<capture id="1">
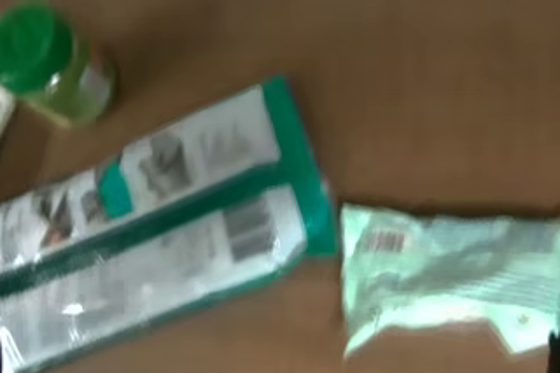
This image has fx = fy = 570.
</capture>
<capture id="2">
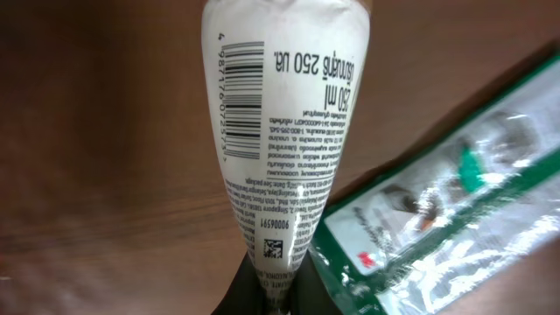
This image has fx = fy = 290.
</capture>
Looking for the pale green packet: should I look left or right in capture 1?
Right
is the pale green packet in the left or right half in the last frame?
Right
